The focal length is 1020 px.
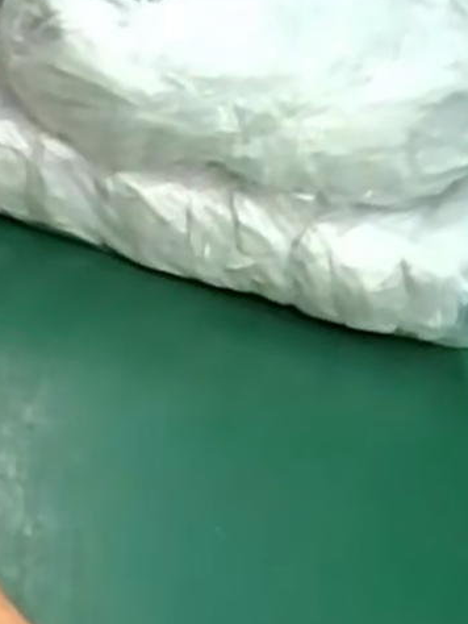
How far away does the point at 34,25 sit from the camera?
14.38 inches

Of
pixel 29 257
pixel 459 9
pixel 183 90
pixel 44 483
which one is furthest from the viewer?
pixel 459 9

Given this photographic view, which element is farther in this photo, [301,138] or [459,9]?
[459,9]

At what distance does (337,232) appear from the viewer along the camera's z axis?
397mm

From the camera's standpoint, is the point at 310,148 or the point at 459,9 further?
the point at 459,9

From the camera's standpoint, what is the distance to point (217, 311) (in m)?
0.413

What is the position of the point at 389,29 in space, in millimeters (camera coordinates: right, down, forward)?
(58, -106, 413)

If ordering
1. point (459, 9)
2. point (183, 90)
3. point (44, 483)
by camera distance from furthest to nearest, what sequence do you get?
point (459, 9)
point (183, 90)
point (44, 483)

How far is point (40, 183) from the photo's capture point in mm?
394

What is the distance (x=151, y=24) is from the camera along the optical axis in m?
0.380

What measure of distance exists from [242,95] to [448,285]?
10.8cm

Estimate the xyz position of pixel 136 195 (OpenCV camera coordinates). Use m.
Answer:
(-0.037, -0.044, 0.392)

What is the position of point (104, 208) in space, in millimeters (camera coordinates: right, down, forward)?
(-50, -39, 396)

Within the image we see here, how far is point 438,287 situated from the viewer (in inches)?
15.75

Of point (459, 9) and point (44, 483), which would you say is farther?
point (459, 9)

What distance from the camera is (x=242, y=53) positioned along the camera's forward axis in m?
0.378

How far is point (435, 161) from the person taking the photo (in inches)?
15.74

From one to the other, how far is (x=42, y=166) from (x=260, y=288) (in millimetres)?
96

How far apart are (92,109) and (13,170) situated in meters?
0.041

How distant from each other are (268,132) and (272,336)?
3.19 inches

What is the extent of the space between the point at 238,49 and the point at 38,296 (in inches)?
4.65

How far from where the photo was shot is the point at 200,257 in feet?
1.322
